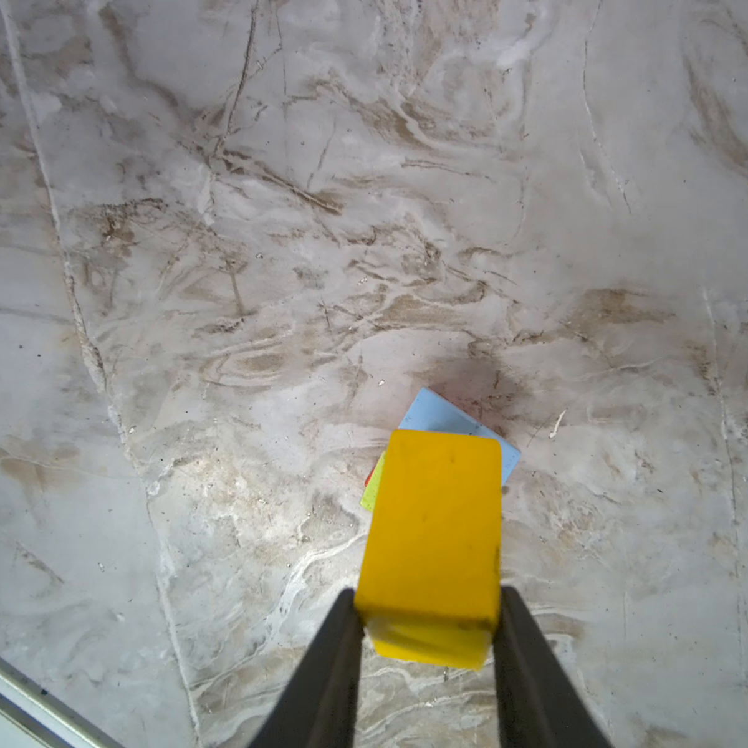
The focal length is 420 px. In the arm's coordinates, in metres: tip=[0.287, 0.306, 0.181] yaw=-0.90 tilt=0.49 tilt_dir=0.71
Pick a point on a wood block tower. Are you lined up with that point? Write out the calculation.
Wood block tower: at (442, 414)
Spot straight below the gripper: (424, 611)
Offset right in the picture ≈ 0.007 m
Offset up in the picture ≈ 0.033 m
Picture right, in the arm's axes = (cos(yaw), sin(yaw)) = (cos(-0.90), sin(-0.90)) = (0.622, -0.783)
Picture up, in the arm's axes = (-sin(yaw), cos(yaw)) = (0.783, 0.622)
Move = offset right × picture right + offset up × picture up = 0.007 × (0.622, -0.783) + 0.033 × (0.783, 0.622) = (0.030, 0.015) m
Target = tip + move = (0.287, 0.306) + (0.030, 0.015) = (0.317, 0.321) m
Distance to move = √(0.030² + 0.015²) = 0.034 m
Lined up (within 0.02 m)? 0.034 ≥ 0.02, so no
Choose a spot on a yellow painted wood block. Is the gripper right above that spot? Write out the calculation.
Yellow painted wood block: at (431, 517)
Spot straight below the gripper: (424, 611)
Offset right in the picture ≈ 0.001 m
Offset up in the picture ≈ 0.018 m
Picture right, in the arm's axes = (cos(yaw), sin(yaw)) = (cos(-0.90), sin(-0.90)) = (0.622, -0.783)
Picture up, in the arm's axes = (-sin(yaw), cos(yaw)) = (0.783, 0.622)
Move = offset right × picture right + offset up × picture up = 0.001 × (0.622, -0.783) + 0.018 × (0.783, 0.622) = (0.015, 0.010) m
Target = tip + move = (0.287, 0.306) + (0.015, 0.010) = (0.302, 0.316) m
Distance to move = √(0.015² + 0.010²) = 0.018 m
Lined up (within 0.02 m)? 0.018 < 0.02, so yes
